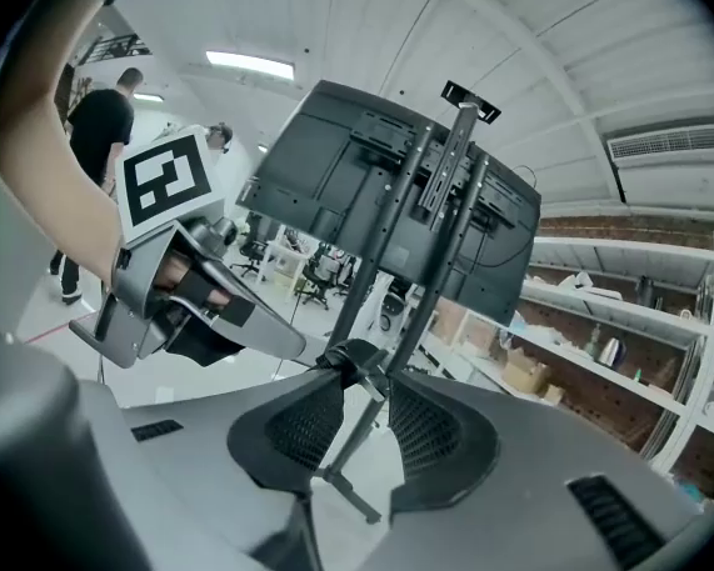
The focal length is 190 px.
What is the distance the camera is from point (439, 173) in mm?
533

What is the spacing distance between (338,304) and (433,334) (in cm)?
197.9

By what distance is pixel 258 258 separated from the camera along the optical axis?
125.50 inches

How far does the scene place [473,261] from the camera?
638mm

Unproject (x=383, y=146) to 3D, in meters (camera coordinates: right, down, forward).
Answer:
(0.079, -0.446, 0.528)

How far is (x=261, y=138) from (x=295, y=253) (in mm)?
3121

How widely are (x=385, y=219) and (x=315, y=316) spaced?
2.54 meters

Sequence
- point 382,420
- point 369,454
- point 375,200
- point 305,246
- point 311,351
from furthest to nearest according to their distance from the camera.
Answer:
point 305,246 → point 382,420 → point 369,454 → point 311,351 → point 375,200

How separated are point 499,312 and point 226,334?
82.9 centimetres

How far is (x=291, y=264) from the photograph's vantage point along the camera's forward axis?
359.8 centimetres

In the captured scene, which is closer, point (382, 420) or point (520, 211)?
point (520, 211)

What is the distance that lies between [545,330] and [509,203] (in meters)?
1.31

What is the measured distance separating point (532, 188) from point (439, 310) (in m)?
2.76

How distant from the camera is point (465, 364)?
7.261 feet

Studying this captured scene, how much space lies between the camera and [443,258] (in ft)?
1.75

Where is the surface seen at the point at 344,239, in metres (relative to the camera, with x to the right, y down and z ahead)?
(-0.041, -0.148, 0.602)

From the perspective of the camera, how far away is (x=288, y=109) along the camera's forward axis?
230.1 centimetres

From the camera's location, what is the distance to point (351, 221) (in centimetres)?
59.9

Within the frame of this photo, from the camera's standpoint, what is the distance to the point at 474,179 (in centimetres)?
50.2

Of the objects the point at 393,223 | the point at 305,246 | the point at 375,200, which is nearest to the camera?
the point at 393,223

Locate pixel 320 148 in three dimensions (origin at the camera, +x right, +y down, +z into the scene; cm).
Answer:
(-14.0, -50.5, 61.1)

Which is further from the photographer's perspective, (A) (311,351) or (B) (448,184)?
(A) (311,351)

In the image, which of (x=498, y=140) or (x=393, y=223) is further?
(x=498, y=140)
